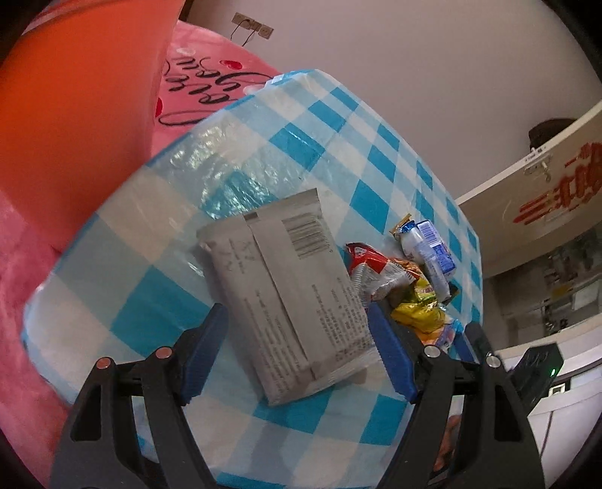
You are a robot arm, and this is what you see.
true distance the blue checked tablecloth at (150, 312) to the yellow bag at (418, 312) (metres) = 0.223
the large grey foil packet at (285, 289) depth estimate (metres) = 0.147
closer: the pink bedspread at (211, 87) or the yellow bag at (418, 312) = yellow bag
